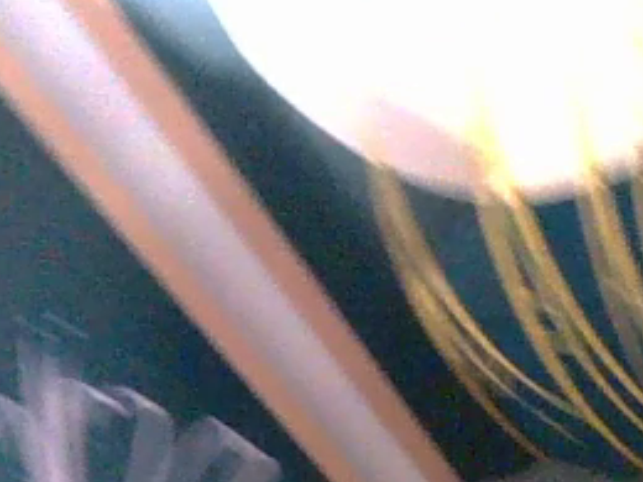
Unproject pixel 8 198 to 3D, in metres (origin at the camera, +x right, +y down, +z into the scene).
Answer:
(-0.100, -0.013, 0.315)

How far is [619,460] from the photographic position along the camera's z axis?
44.7 centimetres

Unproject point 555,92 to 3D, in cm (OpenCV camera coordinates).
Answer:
(8.3, -5.2, 35.9)

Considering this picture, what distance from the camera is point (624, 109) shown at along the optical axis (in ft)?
1.214

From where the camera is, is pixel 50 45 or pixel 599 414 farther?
pixel 599 414

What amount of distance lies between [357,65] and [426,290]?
0.306 feet

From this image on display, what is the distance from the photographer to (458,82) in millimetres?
345

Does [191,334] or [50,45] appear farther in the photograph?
[191,334]

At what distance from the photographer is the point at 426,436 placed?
0.407 meters

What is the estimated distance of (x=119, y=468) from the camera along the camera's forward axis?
14.49 inches

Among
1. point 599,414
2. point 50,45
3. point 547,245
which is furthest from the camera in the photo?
point 599,414

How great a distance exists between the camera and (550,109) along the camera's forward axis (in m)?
0.361

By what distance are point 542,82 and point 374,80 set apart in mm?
63

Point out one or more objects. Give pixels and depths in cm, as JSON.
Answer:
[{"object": "blurred dark wall panel", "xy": [23, 221], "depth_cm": 31.9}]

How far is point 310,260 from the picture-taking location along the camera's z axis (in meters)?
0.357

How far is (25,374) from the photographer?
34.1 centimetres

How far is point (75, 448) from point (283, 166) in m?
0.131

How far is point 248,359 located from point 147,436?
49 mm
